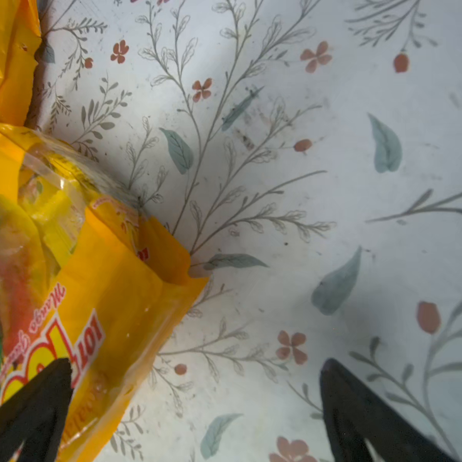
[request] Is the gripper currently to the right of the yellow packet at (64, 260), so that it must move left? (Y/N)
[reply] Y
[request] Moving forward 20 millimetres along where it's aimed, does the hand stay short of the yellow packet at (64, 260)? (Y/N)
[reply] Y
